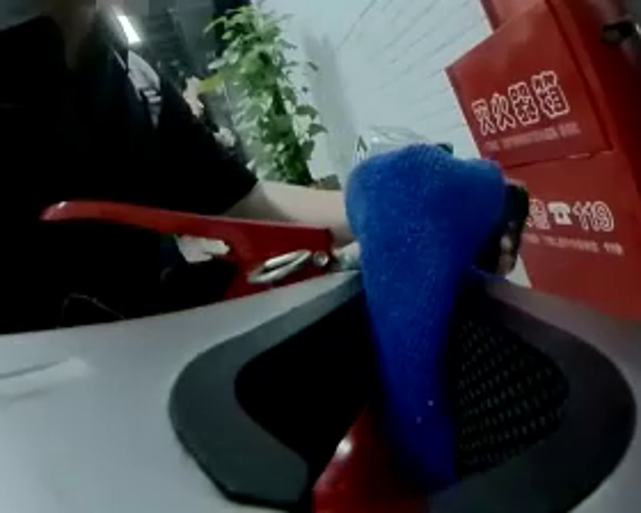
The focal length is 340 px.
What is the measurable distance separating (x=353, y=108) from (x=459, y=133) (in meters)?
0.848

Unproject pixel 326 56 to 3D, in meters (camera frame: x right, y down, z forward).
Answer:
(-0.012, -1.080, 1.717)

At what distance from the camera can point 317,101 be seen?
2173 millimetres

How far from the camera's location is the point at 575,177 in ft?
1.456

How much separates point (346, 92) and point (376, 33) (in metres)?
0.558

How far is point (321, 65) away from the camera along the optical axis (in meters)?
1.832

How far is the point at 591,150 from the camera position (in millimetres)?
386

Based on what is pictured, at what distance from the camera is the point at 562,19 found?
0.305 m

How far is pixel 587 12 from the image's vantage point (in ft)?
0.973

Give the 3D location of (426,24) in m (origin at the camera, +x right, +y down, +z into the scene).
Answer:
(0.305, -0.693, 0.854)

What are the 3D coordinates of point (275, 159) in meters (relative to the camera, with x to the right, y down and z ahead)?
(-0.264, -0.527, 1.951)

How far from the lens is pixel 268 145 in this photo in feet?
6.276

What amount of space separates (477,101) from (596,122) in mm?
268

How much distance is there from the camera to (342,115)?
190.8 cm

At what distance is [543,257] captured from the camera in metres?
0.635

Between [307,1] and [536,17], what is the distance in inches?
66.76
